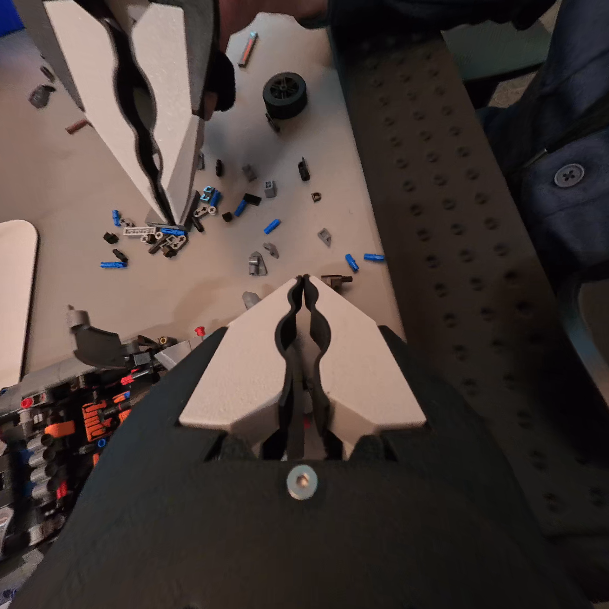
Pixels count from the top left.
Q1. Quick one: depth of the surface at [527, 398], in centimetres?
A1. ~15.5 centimetres

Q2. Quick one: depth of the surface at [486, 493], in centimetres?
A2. ~5.1 centimetres

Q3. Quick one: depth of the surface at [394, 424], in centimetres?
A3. ~6.3 centimetres

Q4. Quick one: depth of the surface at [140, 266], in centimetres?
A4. ~23.6 centimetres

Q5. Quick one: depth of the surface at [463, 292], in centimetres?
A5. ~17.5 centimetres

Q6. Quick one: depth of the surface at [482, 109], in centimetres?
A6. ~34.7 centimetres

